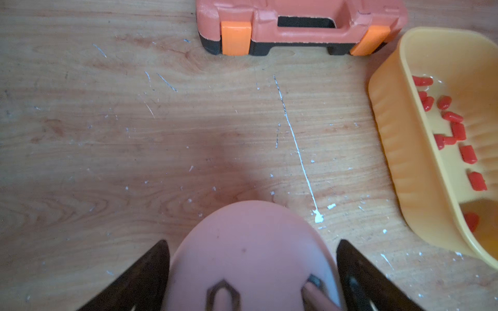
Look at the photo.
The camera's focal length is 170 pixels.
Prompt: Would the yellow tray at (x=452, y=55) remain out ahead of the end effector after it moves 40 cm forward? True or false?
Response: false

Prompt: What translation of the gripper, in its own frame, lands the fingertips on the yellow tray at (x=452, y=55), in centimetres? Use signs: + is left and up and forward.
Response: (-27.7, 8.9, 20.7)

